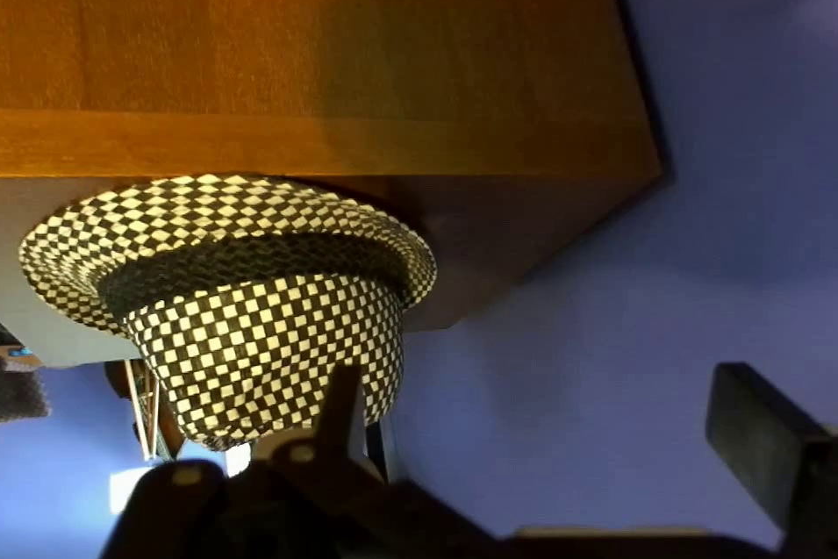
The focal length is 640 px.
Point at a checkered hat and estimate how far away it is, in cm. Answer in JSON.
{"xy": [254, 274], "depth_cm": 33.6}
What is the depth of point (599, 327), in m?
0.499
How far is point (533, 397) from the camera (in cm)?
59.8
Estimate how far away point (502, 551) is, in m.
0.083
